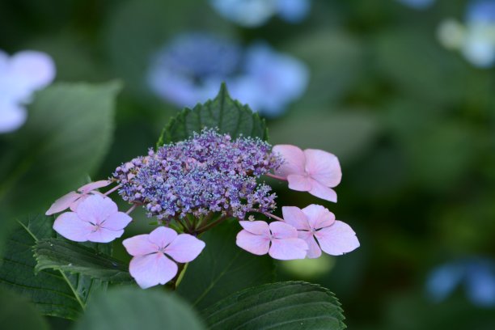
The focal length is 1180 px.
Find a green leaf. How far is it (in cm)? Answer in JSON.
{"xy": [215, 118], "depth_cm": 56.5}
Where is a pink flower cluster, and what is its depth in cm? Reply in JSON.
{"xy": [187, 244], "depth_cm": 46.5}
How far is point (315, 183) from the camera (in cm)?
52.9
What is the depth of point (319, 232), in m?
0.491
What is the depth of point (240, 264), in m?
0.556
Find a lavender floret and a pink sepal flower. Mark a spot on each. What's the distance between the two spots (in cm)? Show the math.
Lavender floret: pixel (200, 177), depth: about 49.2 cm
Pink sepal flower: pixel (159, 255), depth: about 46.1 cm
Difference across the image: about 3.4 cm
Depth difference = 49.2 - 46.1 = 3.1 cm
Total distance = sqrt(difference across the image^2 + depth difference^2) = sqrt(3.4^2 + 3.1^2) = 4.6 cm
